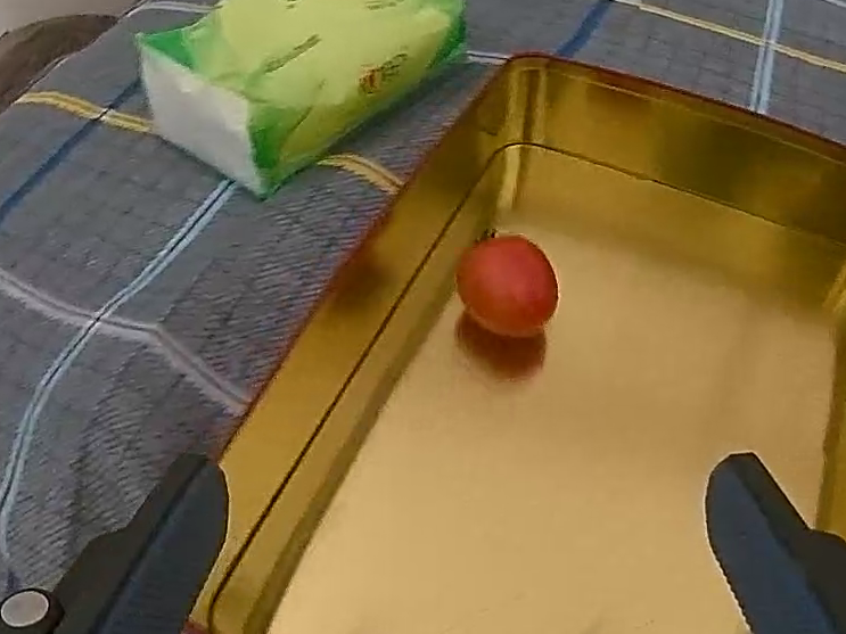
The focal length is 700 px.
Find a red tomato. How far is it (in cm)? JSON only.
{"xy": [507, 288], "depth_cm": 21.8}
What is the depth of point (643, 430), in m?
0.22
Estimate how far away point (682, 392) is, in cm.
22.8
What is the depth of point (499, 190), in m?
0.29
